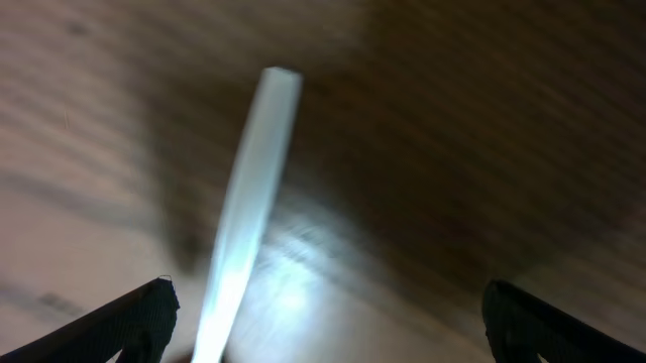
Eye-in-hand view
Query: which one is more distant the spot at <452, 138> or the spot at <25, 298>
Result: the spot at <25, 298>
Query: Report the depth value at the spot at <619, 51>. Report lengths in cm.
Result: 7.6 centimeters
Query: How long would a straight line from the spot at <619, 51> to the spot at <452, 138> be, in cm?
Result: 4.2 centimeters
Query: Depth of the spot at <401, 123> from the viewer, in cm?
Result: 8.5 centimeters
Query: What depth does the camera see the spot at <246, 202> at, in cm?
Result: 9.4 centimeters
